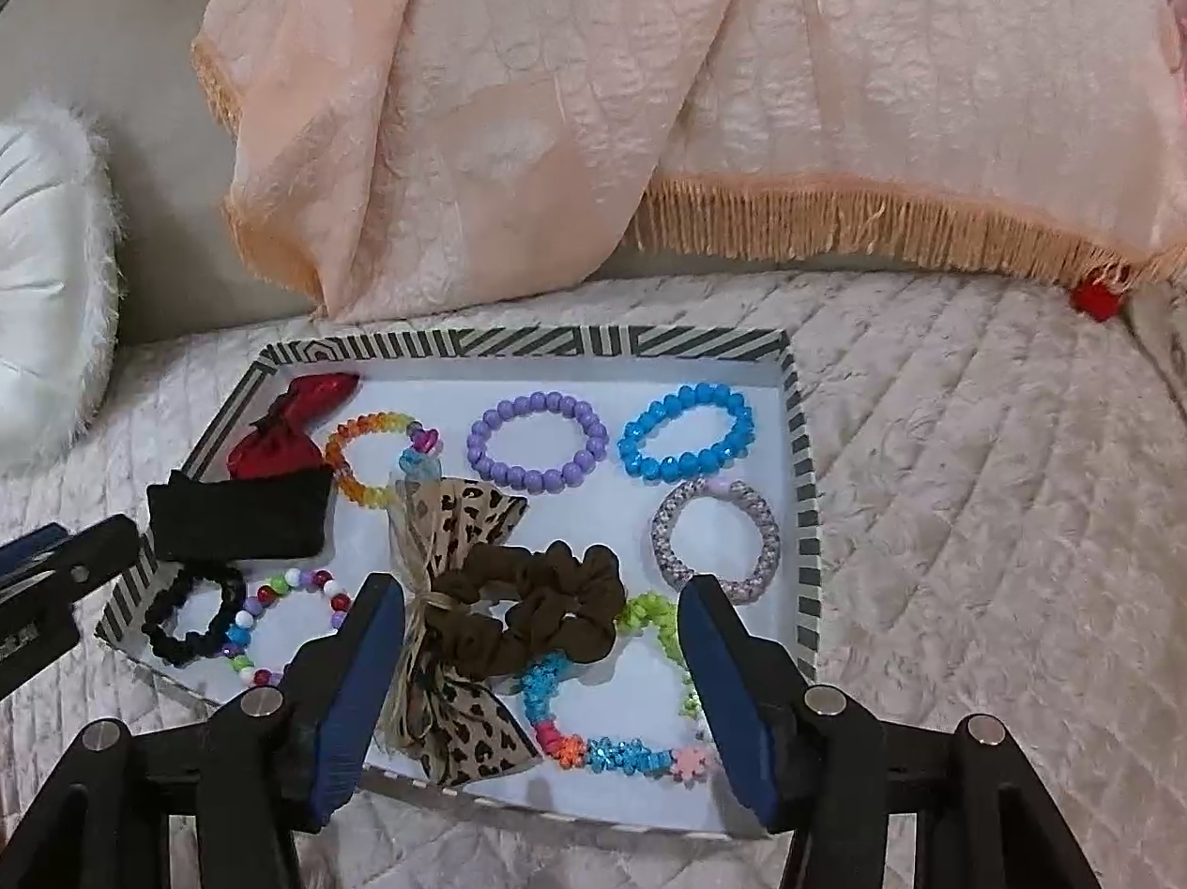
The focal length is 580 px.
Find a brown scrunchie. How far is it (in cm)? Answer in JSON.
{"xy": [571, 597], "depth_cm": 21.3}
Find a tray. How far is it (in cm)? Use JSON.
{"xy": [441, 378], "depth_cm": 34.8}
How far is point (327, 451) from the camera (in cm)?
32.3
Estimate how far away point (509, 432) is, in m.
0.31
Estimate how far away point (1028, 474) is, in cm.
21.4
